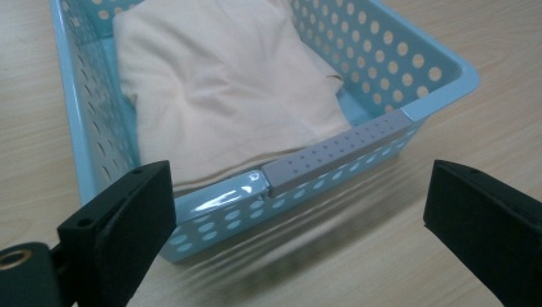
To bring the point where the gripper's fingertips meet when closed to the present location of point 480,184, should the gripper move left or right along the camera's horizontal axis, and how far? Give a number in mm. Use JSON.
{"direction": "right", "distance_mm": 46}

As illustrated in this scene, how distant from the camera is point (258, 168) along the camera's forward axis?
188 mm

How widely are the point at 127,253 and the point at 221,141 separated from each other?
131mm

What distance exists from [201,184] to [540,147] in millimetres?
287

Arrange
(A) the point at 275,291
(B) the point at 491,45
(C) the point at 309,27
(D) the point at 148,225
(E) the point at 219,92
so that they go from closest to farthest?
(D) the point at 148,225, (A) the point at 275,291, (E) the point at 219,92, (C) the point at 309,27, (B) the point at 491,45

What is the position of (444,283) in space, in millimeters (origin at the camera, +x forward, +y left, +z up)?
(172, -108, -81)

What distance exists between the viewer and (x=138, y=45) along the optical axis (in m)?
0.247

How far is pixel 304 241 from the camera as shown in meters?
0.184

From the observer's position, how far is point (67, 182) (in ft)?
0.658

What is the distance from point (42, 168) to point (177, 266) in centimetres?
13.2

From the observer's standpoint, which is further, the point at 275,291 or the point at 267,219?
the point at 267,219

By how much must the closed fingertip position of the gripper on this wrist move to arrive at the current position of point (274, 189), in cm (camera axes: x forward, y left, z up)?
(0.2, 0.8, -0.8)

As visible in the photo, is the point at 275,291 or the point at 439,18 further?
the point at 439,18

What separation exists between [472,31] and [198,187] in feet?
1.266

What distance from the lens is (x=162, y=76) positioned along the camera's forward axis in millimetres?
240

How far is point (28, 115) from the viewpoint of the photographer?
0.235m

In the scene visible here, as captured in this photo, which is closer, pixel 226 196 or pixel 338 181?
pixel 226 196

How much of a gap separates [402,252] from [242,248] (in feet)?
0.345

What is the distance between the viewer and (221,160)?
184 millimetres

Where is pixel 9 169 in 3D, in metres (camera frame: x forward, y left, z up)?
(0.204, 0.194, -0.012)

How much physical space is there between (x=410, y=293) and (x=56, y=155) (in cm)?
26.9

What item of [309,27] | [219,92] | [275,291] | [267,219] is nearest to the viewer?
[275,291]

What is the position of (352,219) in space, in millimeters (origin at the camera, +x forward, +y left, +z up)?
(194, -57, -46)

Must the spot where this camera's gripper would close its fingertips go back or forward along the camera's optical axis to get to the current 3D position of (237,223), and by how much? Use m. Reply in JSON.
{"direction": "forward", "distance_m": 0.052}

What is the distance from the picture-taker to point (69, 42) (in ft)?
0.531

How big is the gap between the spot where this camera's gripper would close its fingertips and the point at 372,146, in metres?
0.044

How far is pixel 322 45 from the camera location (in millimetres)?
272
